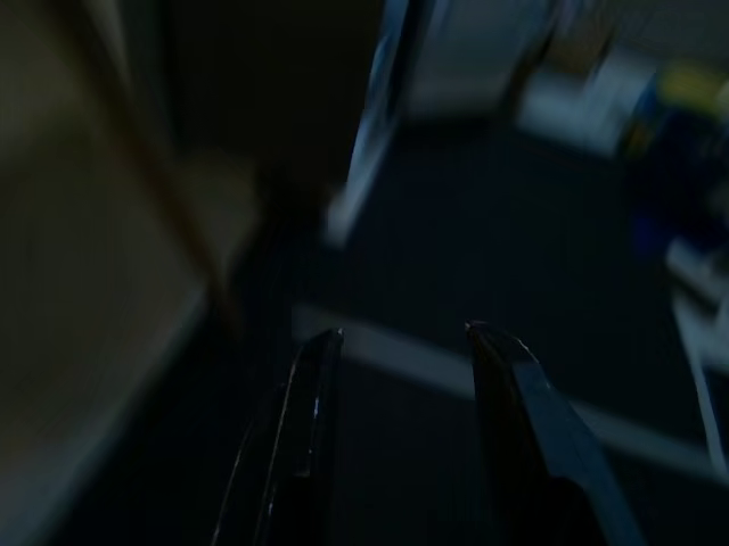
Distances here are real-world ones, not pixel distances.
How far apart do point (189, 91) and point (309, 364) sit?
98.0 centimetres

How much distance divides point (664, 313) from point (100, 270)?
1163 millimetres

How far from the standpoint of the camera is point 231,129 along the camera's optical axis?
0.968 m

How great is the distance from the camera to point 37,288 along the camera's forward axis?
32.09 inches

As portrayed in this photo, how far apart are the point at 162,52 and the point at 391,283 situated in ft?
2.099

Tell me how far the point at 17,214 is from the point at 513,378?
38.29 inches

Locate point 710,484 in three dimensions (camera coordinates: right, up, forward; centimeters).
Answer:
(62.9, -38.9, 81.2)

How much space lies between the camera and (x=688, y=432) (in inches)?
33.21

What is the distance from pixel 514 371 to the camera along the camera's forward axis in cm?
8.2

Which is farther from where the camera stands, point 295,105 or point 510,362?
point 295,105

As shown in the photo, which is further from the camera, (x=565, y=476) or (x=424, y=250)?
(x=424, y=250)

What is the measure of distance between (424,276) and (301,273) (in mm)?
250

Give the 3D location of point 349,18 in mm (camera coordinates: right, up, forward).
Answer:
(-25, 447, 798)

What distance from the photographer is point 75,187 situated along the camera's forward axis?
2.709ft

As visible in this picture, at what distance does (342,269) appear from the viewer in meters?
0.910

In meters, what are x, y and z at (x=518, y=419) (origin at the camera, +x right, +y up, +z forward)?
(0.026, -0.025, 0.075)

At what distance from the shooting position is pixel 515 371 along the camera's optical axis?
0.082m

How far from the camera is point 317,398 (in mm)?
79

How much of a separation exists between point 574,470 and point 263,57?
36.47 inches

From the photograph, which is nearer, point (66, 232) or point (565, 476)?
point (565, 476)

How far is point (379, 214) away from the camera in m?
1.035
